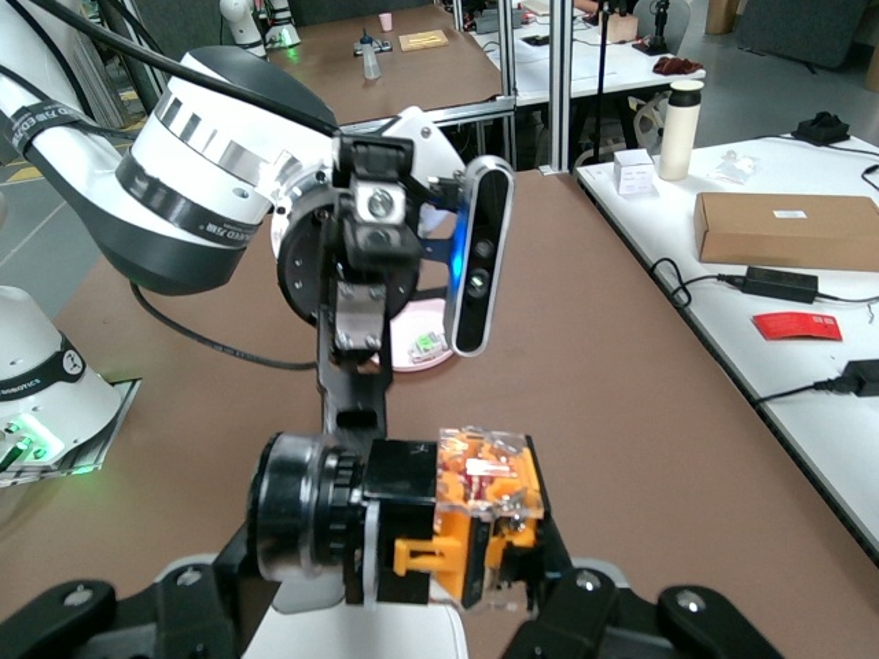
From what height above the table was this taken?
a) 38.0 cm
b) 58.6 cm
b)

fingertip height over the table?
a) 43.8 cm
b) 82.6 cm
a)

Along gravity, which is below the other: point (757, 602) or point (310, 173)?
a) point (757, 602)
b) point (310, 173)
a)

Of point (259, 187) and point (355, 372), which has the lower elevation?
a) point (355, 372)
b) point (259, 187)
a)

